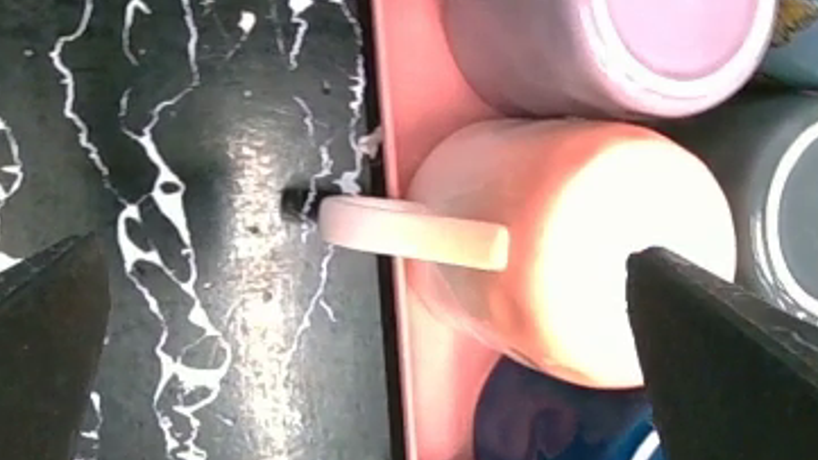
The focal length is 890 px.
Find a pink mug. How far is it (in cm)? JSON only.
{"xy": [520, 220], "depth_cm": 26.1}
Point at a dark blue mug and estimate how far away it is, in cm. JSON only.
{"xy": [569, 454], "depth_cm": 29.4}
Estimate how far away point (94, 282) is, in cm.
13.8
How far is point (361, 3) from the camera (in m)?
0.334
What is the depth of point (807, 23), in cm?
29.1
